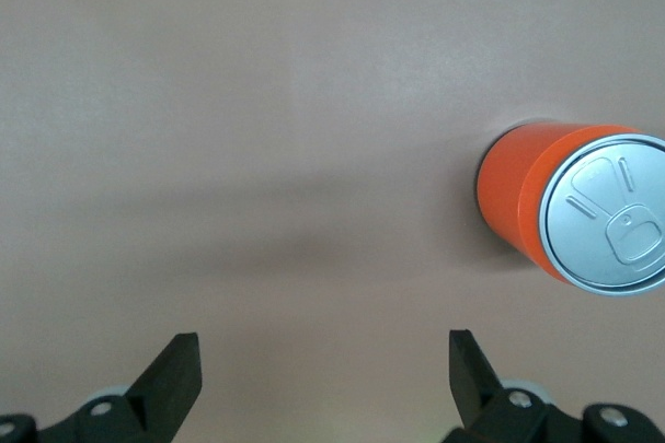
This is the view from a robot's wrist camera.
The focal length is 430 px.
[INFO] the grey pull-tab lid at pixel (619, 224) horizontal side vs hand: right
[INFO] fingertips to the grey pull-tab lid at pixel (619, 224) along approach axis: 25.0 centimeters
